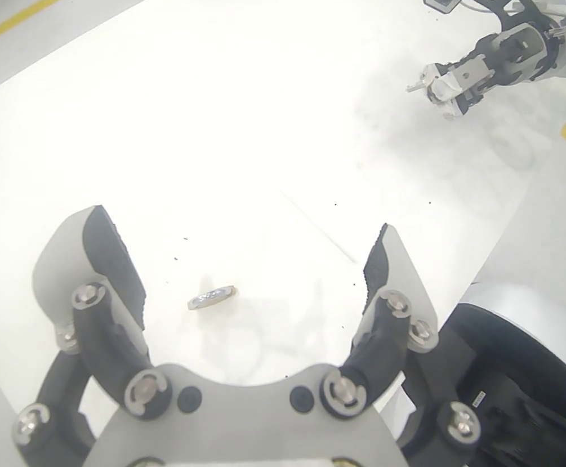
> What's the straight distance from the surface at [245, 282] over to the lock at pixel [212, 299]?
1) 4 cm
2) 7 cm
1) 4 cm
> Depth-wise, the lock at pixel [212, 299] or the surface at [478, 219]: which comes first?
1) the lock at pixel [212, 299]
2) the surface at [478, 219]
1) the lock at pixel [212, 299]
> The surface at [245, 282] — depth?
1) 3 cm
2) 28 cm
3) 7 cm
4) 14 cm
2) 28 cm
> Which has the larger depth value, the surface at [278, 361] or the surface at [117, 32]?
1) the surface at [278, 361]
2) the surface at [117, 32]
2) the surface at [117, 32]
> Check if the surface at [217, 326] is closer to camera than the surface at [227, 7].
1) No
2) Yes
2) Yes
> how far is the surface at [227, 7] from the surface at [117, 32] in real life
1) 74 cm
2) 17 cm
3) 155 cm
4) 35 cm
2) 17 cm
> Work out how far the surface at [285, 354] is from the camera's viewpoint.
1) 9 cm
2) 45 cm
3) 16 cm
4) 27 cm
4) 27 cm
